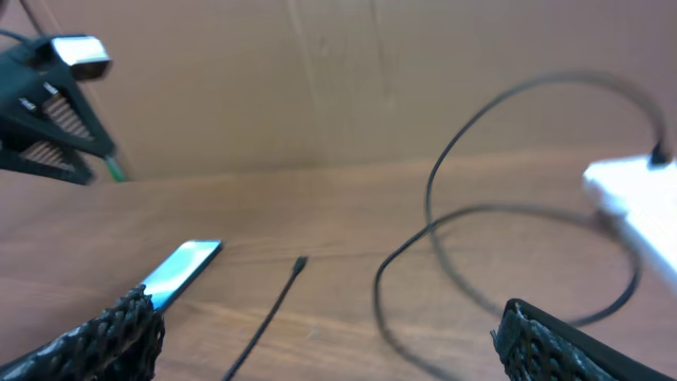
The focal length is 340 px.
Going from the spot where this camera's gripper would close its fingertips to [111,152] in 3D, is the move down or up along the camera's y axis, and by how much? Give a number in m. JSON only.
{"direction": "up", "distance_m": 0.066}

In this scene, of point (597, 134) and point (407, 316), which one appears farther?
point (597, 134)

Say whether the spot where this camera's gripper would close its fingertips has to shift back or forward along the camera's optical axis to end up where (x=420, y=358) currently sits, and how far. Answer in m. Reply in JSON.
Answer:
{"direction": "forward", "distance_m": 0.181}

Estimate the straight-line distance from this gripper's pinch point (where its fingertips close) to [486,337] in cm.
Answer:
23.7

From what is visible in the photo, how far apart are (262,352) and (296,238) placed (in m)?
0.184

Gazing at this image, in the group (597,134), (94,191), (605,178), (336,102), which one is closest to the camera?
(605,178)

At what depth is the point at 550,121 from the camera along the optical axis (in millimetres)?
522

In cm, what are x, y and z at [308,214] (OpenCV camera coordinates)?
(-4.2, 4.0, 53.6)

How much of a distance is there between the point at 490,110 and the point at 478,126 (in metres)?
0.031

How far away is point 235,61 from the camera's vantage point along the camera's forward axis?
26.61 inches

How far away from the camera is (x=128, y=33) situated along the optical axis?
75.2cm

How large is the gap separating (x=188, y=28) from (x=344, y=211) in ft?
1.631

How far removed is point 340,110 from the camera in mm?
639

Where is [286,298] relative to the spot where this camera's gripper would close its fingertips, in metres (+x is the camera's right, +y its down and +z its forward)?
(-0.054, 0.086, 0.281)

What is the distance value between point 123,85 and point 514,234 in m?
0.910

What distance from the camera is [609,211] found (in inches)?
13.54

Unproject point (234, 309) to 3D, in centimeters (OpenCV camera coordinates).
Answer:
(-11.2, 13.4, 38.0)

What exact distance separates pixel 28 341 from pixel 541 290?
1.895 ft

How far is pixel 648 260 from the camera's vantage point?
30.4 centimetres

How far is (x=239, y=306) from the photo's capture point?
38.2 centimetres

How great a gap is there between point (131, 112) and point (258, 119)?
40.0cm

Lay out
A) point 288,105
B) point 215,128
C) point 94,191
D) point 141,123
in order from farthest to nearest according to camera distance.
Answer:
point 94,191, point 141,123, point 215,128, point 288,105

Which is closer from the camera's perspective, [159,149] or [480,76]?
[480,76]

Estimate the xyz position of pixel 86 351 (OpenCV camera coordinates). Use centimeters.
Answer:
(-4.8, 3.2, 6.6)

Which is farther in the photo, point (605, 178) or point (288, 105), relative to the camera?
point (288, 105)

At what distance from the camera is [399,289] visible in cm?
34.7

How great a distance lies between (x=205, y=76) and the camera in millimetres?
723
